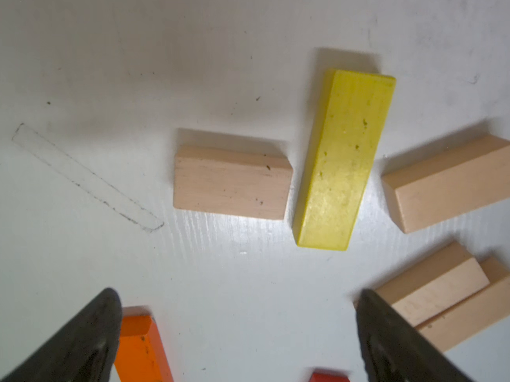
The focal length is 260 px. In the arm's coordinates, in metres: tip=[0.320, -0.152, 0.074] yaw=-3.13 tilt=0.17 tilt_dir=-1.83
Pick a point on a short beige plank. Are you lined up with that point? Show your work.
Short beige plank: at (233, 184)
Where the gripper would land: (233, 213)
Gap right in the picture ≈ 0.000 m
Gap up in the picture ≈ 0.023 m
Picture right, in the arm's axes = (cos(yaw), sin(yaw)) = (cos(-3.13), sin(-3.13)) = (-1.000, -0.012)
Picture up, in the arm's axes = (-sin(yaw), cos(yaw)) = (0.012, -1.000)
Move = gap right × picture right + gap up × picture up = 0.000 × (-1.000, -0.012) + 0.023 × (0.012, -1.000) = (0.000, -0.023) m
Goal = tip + move = (0.320, -0.152) + (0.000, -0.023) = (0.320, -0.175) m
Distance to move = √(0.000² + (-0.023)²) = 0.023 m
Lined up (within 0.02 m)? 0.023 ≥ 0.02, so no
